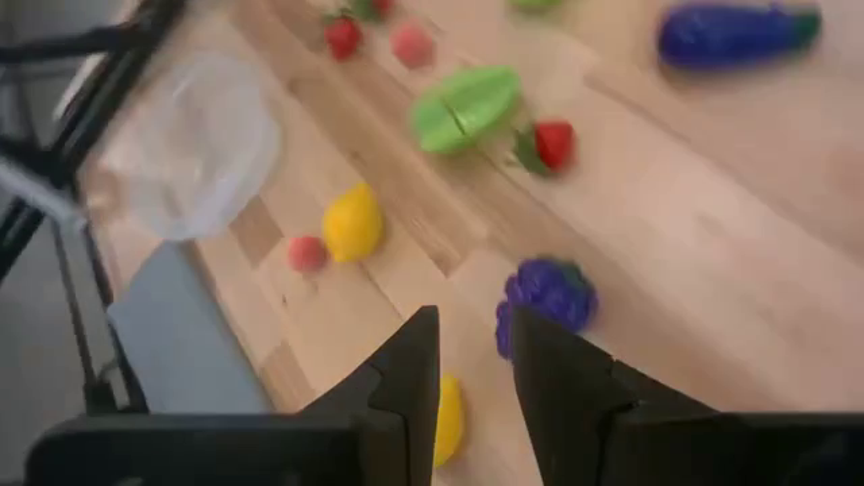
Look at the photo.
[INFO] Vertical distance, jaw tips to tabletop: 6 inches
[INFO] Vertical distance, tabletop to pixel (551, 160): 1 inch
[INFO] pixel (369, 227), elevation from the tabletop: 1 inch
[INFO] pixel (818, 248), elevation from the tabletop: 0 inches
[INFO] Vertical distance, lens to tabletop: 10 inches
